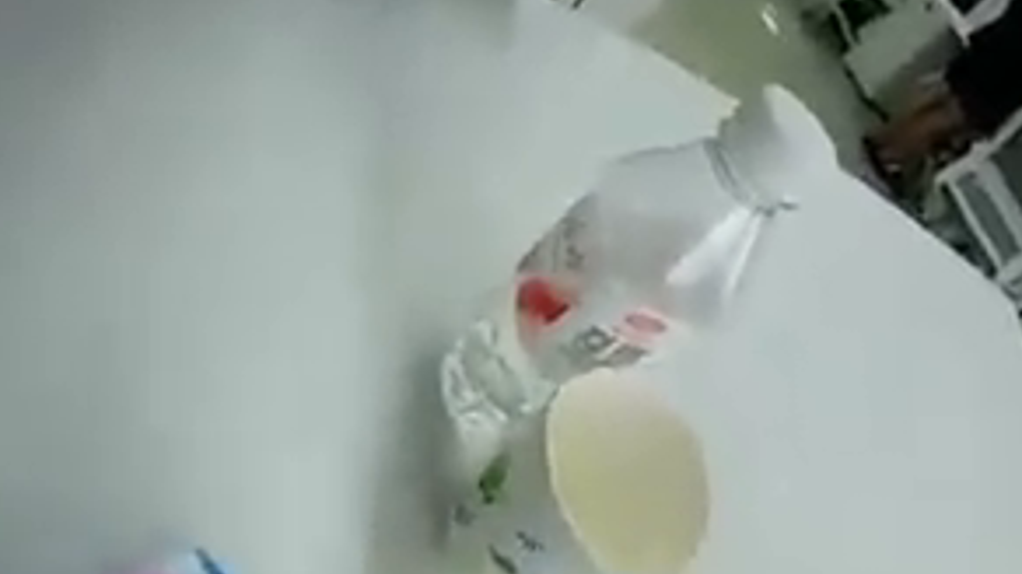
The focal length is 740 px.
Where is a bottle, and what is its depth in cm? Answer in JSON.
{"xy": [638, 267], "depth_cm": 21.6}
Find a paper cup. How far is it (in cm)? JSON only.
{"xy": [600, 491], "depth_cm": 21.4}
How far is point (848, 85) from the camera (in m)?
3.585
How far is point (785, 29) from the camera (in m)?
3.492
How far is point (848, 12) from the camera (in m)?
3.805
